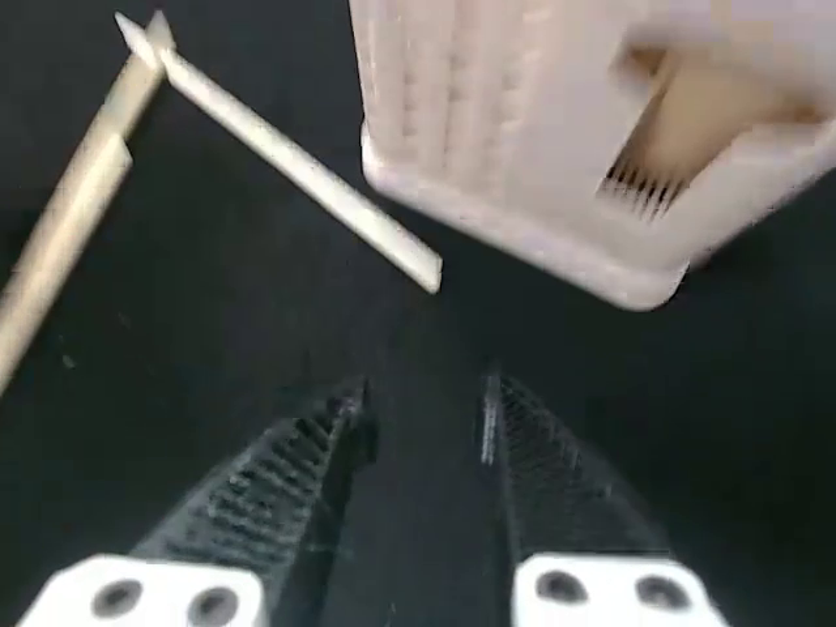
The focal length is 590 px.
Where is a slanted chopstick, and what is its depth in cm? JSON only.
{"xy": [299, 162], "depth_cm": 23.8}
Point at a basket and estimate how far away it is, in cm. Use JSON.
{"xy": [521, 129], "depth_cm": 18.1}
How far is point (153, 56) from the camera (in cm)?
24.9
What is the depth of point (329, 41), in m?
0.253
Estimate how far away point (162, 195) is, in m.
0.233
